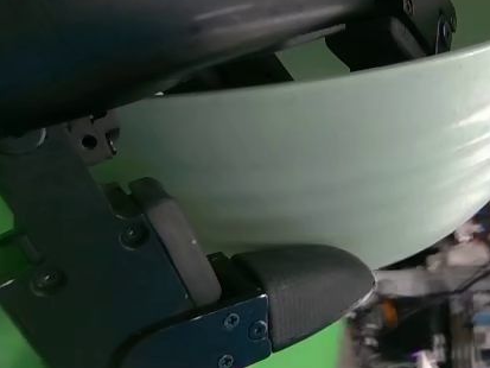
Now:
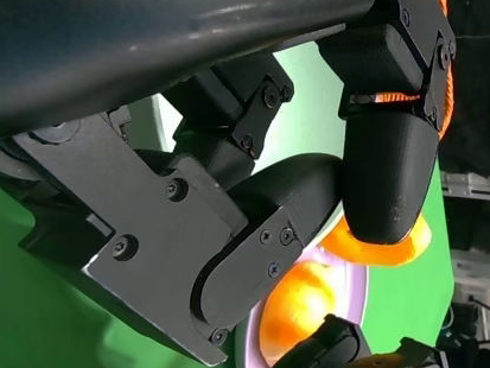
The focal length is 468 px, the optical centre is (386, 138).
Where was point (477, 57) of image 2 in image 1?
out of view
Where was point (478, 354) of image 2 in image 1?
hidden
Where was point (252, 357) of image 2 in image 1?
out of view
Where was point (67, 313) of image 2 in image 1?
out of view
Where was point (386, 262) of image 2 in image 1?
hidden
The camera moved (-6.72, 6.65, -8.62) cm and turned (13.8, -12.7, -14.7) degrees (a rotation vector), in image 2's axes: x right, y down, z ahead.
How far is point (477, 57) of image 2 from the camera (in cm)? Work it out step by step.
Same point in image 1: out of view, so can't triangulate
Estimated depth: about 100.1 cm
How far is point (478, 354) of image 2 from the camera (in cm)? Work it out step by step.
Same point in image 1: hidden, so can't triangulate
Estimated depth: about 320.8 cm
